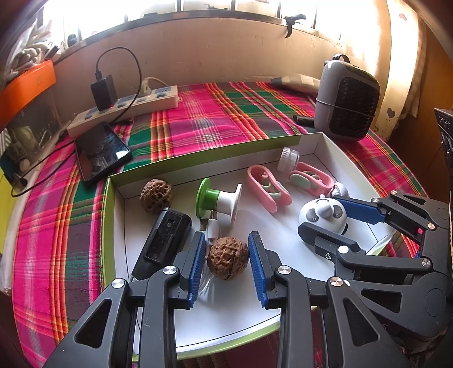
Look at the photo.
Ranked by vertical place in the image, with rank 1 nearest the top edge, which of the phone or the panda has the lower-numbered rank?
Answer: the phone
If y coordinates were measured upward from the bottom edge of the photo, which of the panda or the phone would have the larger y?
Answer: the phone
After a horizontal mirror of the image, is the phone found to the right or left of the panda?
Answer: right
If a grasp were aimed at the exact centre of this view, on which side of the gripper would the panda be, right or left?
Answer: right
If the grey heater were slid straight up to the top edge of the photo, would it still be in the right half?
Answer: yes
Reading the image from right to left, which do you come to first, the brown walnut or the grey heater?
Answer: the grey heater
